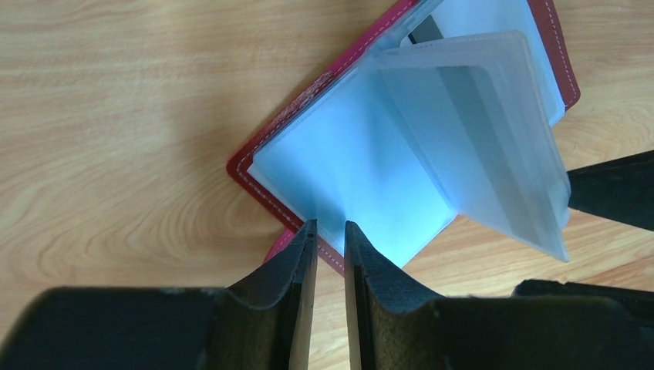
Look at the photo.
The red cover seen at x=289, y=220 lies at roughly 0.149 m from the camera.
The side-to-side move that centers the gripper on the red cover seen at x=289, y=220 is 0.018 m left.
